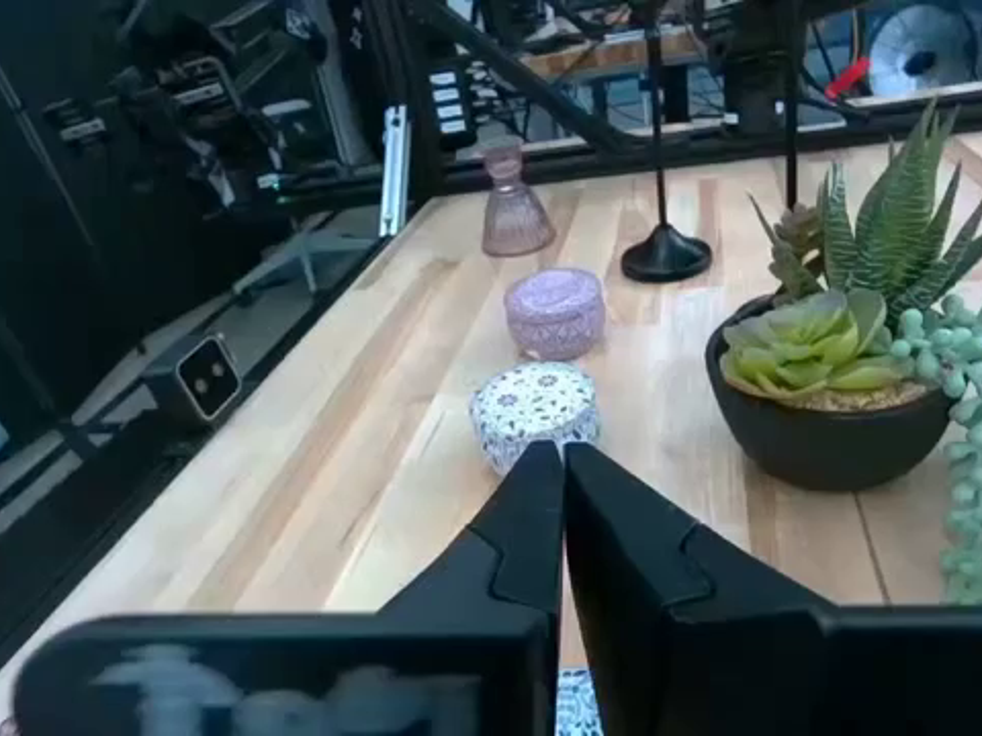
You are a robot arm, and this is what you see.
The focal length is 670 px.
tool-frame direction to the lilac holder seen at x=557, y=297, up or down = down
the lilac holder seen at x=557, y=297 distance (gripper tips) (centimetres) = 30.3
